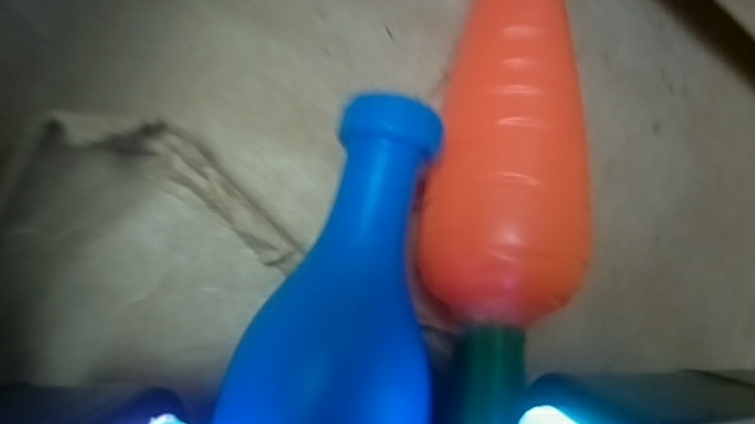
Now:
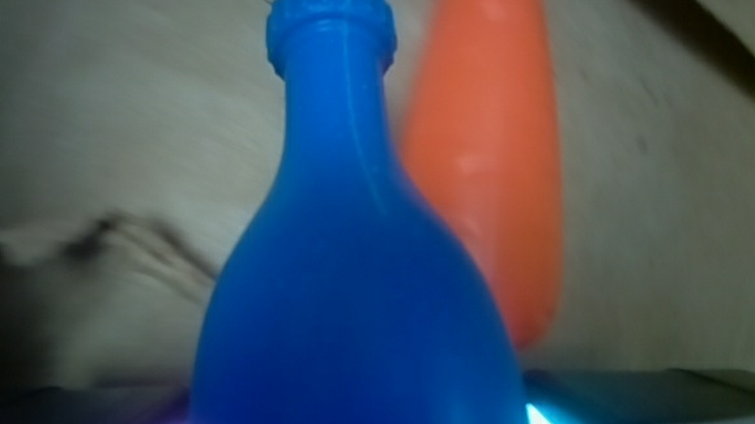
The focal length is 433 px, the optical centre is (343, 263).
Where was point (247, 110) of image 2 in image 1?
[289, 53]
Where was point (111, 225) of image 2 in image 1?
[157, 132]
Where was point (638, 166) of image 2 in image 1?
[651, 146]
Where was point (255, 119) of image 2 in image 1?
[296, 62]
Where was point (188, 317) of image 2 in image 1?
[213, 229]
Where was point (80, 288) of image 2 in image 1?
[118, 190]
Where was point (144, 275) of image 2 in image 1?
[178, 185]
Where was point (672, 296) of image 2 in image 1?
[677, 273]
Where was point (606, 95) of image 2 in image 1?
[624, 78]
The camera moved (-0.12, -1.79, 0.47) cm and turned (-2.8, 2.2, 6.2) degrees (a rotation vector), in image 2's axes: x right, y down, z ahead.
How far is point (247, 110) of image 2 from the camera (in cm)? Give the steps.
In image 1: (289, 53)
Lens distortion: small
Without the rotation = (289, 53) rotated by (2.8, -2.2, -6.2) degrees = (246, 33)
Disparity in y = 33 − 110 = -77 px
Pixels from centre = 33 − 263 = -230 px
Depth = (focal length × move down − pixels from centre × move ahead) / disparity = (433 × (-1.79) − (-230) × 0.47) / (-77) = (-775.07 − (-108.1)) / (-77) = -666.97 / (-77) = 8.7 cm
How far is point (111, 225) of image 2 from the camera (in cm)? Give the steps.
In image 1: (157, 132)
Lens distortion: small
Without the rotation = (157, 132) rotated by (2.8, -2.2, -6.2) degrees = (119, 129)
Disparity in y = 129 − 225 = -96 px
Pixels from centre = 129 − 263 = -134 px
Depth = (focal length × move down − pixels from centre × move ahead) / disparity = (433 × (-1.79) − (-134) × 0.47) / (-96) = (-775.07 − (-62.98)) / (-96) = -712.09 / (-96) = 7.4 cm
